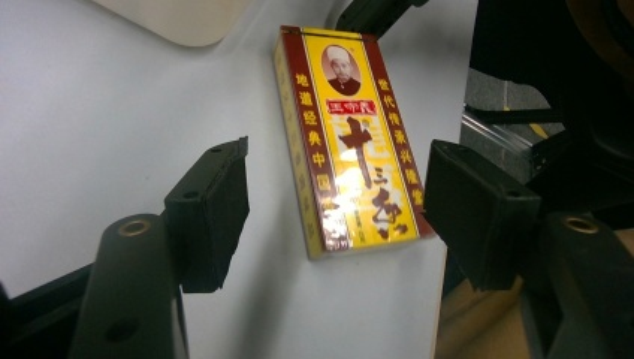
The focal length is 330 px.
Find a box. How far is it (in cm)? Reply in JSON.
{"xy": [358, 178], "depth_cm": 15.1}
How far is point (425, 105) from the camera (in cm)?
22.1
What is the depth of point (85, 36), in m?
0.158
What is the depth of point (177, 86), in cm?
16.4
